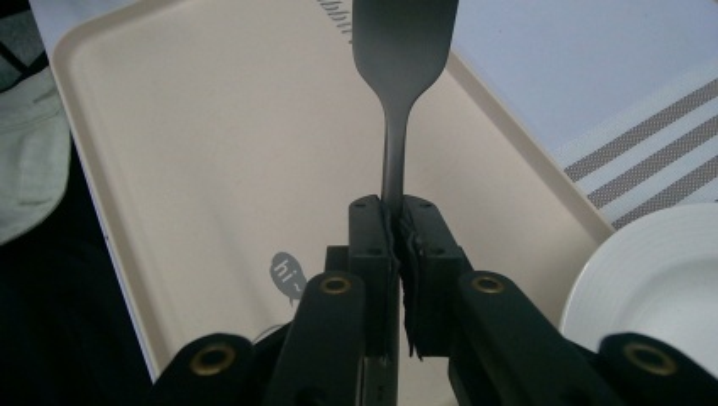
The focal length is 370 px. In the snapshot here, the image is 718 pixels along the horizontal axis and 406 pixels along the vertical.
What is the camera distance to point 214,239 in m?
0.24

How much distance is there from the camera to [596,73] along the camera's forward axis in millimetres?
284

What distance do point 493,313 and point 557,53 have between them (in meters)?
0.30

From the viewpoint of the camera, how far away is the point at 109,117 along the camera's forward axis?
274 mm

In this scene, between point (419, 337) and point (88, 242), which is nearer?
point (419, 337)

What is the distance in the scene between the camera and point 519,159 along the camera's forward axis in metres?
0.26

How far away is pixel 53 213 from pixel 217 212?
0.21 metres

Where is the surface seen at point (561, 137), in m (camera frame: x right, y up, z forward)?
(0.145, 0.047, 0.263)

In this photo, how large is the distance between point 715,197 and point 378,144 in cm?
22.6

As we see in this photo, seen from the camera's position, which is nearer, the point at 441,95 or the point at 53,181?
the point at 441,95

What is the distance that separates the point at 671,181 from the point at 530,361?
27.3 cm

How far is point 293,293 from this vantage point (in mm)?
223

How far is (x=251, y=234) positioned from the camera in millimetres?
238

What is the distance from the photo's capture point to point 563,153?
257 mm

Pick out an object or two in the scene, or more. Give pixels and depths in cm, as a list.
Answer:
- tray (210, 127): 26.9 cm
- plate (661, 279): 20.0 cm
- utensil (402, 51): 9.6 cm

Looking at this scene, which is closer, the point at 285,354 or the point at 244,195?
the point at 285,354

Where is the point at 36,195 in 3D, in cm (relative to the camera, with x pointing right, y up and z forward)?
(-29.4, 0.7, 33.4)

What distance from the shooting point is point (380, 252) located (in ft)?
0.26
